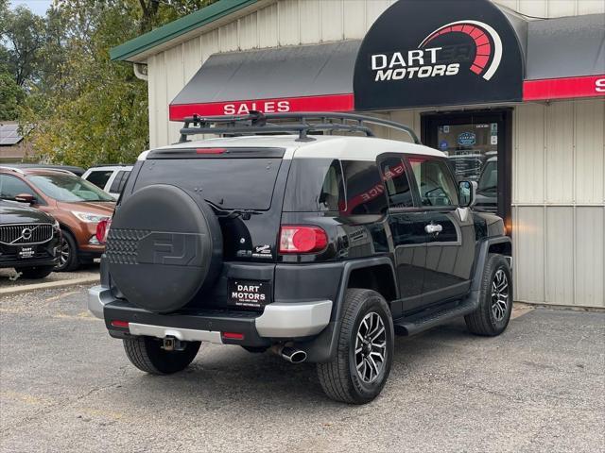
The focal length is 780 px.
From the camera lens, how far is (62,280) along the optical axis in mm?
12070

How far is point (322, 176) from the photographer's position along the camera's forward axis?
5582 mm

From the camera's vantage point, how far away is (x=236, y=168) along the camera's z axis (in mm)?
5648

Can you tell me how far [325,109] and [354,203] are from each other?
16.5 ft

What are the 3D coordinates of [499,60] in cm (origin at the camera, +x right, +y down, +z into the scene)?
(235, -198, 927)

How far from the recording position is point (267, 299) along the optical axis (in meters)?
5.30

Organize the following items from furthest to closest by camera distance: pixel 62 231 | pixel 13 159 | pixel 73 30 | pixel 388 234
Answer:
pixel 13 159 > pixel 73 30 > pixel 62 231 > pixel 388 234

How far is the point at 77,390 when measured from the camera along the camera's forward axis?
6234 millimetres

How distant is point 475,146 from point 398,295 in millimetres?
4969

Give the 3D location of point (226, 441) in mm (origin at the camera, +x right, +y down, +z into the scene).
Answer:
(-492, 1390, 5023)

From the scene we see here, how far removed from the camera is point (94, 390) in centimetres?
623

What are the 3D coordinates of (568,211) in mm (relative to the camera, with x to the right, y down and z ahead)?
(3401, -187, 9930)

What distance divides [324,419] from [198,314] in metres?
1.15

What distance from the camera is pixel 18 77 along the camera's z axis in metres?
67.0

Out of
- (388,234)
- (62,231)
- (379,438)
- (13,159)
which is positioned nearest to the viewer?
(379,438)

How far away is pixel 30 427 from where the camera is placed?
17.5ft

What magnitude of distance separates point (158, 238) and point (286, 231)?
896mm

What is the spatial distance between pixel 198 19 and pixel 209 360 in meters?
7.02

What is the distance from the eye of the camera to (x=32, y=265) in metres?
11.5

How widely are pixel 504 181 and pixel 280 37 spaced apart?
166 inches

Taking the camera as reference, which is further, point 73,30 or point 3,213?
point 73,30

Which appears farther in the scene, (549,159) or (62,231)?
(62,231)

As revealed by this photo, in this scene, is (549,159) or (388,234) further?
(549,159)
